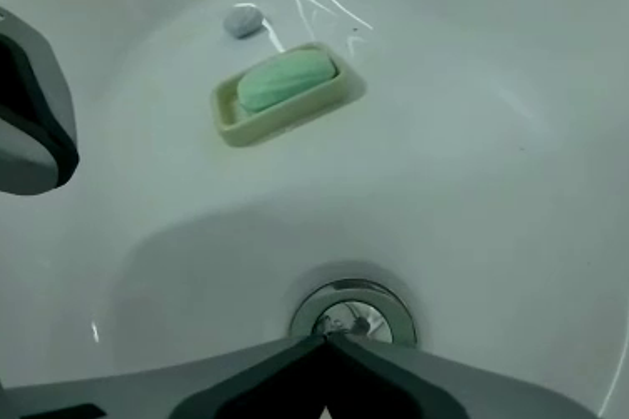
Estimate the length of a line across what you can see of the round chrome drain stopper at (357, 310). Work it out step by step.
Real size ≈ 6.6 cm
Edges: (301, 305), (409, 315)
Size in pixels = sqrt((409 - 301)^2 + (315 - 305)^2) = 108 px
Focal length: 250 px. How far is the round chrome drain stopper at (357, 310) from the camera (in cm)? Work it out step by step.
Depth = focal length * real size / size in pixels = 250 * 6.6 / 108 = 15.3 cm
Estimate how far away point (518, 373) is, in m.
0.11
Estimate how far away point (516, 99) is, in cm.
16.9
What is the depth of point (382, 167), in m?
0.18
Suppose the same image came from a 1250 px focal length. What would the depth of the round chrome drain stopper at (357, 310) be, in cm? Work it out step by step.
Depth = focal length * real size / size in pixels = 1250 * 6.6 / 108 = 76.4 cm
